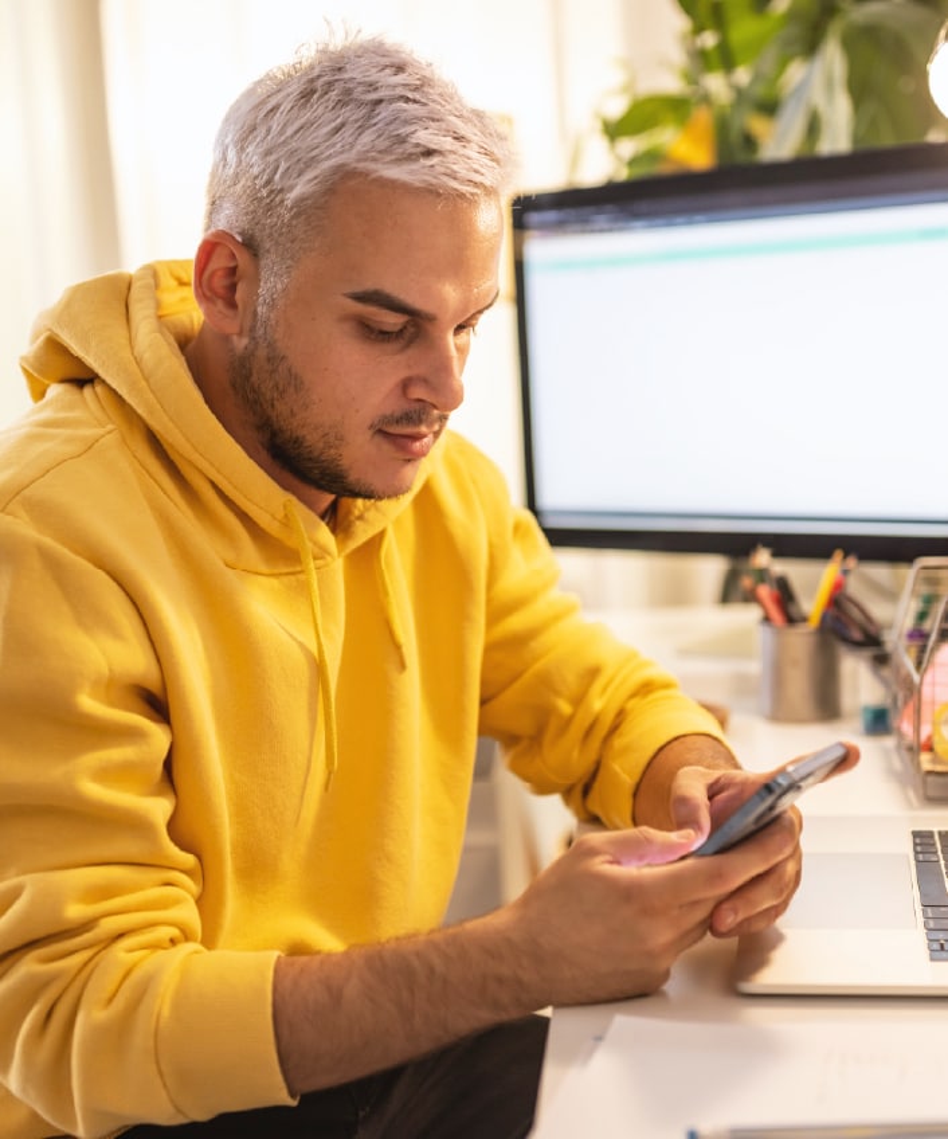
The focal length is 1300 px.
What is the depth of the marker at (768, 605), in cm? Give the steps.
Edges: (762, 583), (778, 627)
Actual span across the view ≈ 4.2 cm
Apparent span = √((778 - 762)² + (627 - 583)²) = 47 px
Distance from the camera = focal length · actual span / apparent span = 1300 · 4.2 / 47 = 116.2 cm
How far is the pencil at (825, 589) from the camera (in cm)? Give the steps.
Edges: (841, 549), (813, 627)
Actual span across the view ≈ 7.3 cm
Apparent span = √((841 - 813)² + (627 - 549)²) = 83 px
Distance from the camera = focal length · actual span / apparent span = 1300 · 7.3 / 83 = 114.3 cm
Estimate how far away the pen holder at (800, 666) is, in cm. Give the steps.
Edges: (800, 623), (800, 723)
Actual span across the view ≈ 8.8 cm
Apparent span = 723 - 623 = 100 px
Distance from the camera = focal length · actual span / apparent span = 1300 · 8.8 / 100 = 114.4 cm
